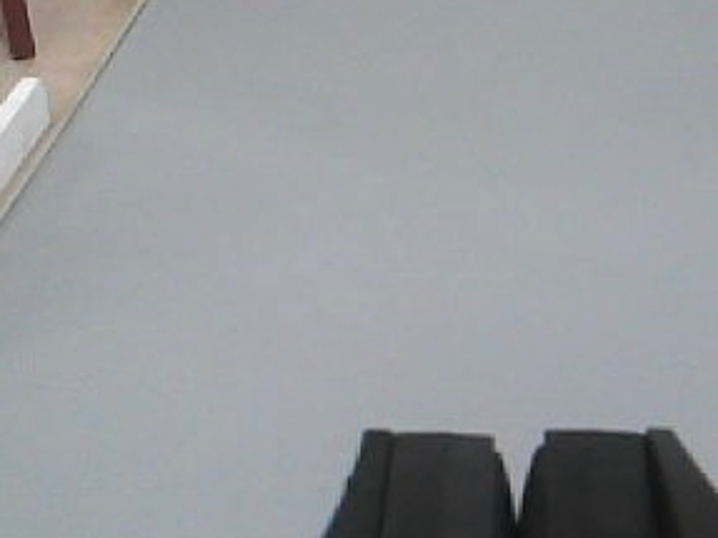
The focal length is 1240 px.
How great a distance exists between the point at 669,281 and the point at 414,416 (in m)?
0.433

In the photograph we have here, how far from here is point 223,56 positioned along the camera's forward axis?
222.5 cm

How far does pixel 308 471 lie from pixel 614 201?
2.195 ft

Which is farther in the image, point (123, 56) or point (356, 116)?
point (123, 56)

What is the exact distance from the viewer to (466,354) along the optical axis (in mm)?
1523

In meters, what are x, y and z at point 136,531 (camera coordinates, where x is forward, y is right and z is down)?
(1.326, -0.223, 0.266)

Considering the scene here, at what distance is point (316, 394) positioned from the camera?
4.855ft

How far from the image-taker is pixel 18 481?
139.7cm

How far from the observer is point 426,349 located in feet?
5.039

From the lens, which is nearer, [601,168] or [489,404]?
[489,404]

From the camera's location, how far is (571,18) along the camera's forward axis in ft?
7.598

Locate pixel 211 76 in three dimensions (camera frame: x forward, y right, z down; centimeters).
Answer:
(216.3, -25.2, -33.2)

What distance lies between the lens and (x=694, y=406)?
1424 millimetres

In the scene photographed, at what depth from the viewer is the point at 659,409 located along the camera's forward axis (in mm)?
1423

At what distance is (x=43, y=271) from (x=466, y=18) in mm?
992

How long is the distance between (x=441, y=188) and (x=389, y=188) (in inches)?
3.07

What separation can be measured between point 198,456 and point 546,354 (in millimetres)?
427

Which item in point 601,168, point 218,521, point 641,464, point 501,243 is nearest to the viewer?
point 641,464

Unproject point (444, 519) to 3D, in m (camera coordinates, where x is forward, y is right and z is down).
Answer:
(0.122, 0.008, 0.024)

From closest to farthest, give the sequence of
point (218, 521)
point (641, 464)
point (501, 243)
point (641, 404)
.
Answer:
point (641, 464)
point (218, 521)
point (641, 404)
point (501, 243)

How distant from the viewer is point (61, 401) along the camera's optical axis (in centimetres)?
149.8

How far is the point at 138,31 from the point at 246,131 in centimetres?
44.6

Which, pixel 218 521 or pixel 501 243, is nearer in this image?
pixel 218 521
